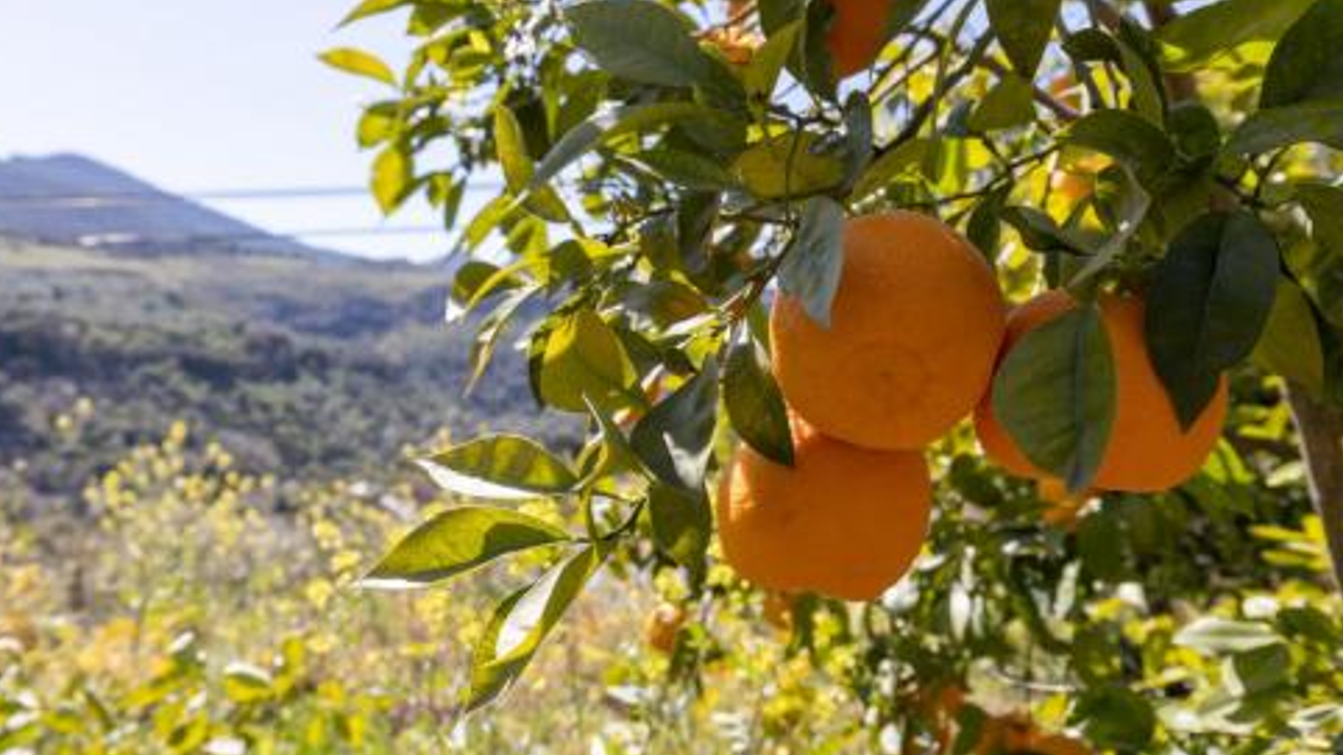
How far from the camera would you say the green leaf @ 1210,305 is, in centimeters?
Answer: 49 centimeters
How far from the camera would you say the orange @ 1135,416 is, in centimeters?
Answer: 53 centimeters
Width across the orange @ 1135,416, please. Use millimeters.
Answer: 78 millimeters
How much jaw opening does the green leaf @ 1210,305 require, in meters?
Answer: 0.04 meters
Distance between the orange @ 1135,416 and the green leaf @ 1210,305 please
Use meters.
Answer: 0.05 meters
